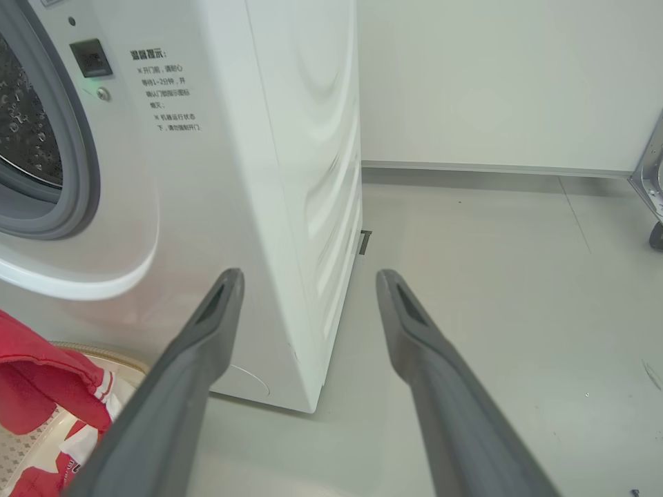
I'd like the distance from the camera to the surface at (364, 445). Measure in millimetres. about 456 millimetres
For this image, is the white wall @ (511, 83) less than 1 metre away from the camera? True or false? true
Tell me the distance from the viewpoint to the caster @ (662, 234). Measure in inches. about 27.5 inches
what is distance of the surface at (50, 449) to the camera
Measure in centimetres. about 43.6 centimetres
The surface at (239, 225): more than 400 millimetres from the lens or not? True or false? false
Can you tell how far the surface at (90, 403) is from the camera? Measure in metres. about 0.297 metres
